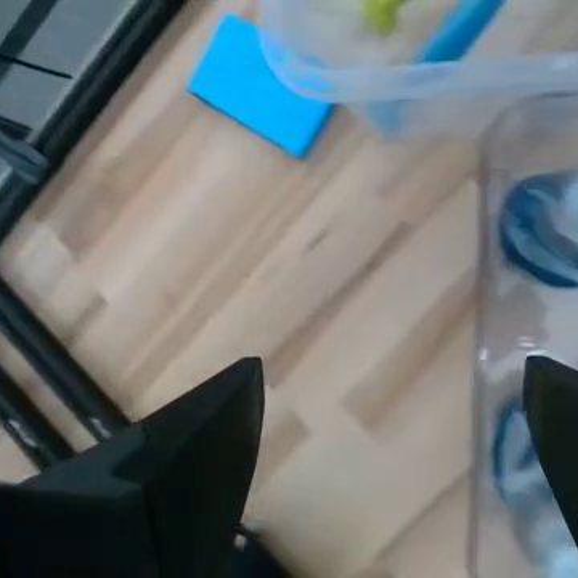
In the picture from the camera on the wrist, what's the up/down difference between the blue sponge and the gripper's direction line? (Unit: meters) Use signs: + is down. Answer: -0.071
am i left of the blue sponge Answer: no
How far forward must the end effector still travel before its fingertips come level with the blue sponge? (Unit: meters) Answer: 0.305
